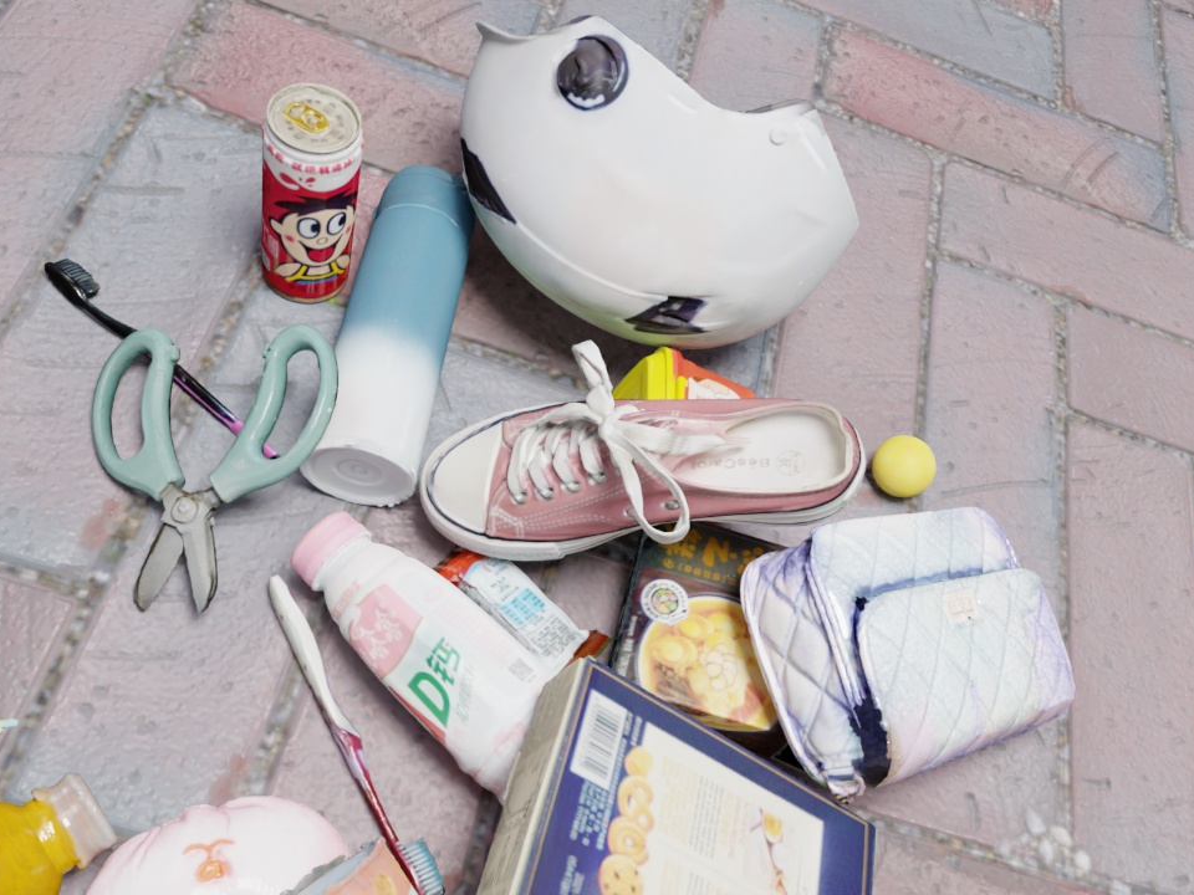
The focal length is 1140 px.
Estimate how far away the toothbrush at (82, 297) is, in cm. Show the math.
Edges: (61, 258), (267, 457)
Physical span parallel to the image plane ≈ 16.4 cm
Apparent span = √((267 - 61)² + (457 - 258)²) = 286 px
Distance = focal length × physical span / apparent span = 1140 × 16.4 / 286 = 65.4 cm
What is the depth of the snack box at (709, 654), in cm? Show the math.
Edges: (727, 528), (728, 738)
Physical span parallel to the image plane ≈ 11.9 cm
Apparent span = √((728 - 727)² + (738 - 528)²) = 210 px
Distance = focal length × physical span / apparent span = 1140 × 11.9 / 210 = 64.6 cm
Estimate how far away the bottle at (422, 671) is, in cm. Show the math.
Edges: (304, 534), (524, 734)
Physical span parallel to the image plane ≈ 15.2 cm
Apparent span = √((524 - 304)² + (734 - 534)²) = 297 px
Distance = focal length × physical span / apparent span = 1140 × 15.2 / 297 = 58.3 cm
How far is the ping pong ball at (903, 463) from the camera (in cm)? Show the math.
Edges: (869, 467), (937, 466)
Physical span parallel to the image plane ≈ 4.4 cm
Apparent span = √((937 - 869)² + (467 - 466)²) = 68 px
Distance = focal length × physical span / apparent span = 1140 × 4.4 / 68 = 73.8 cm
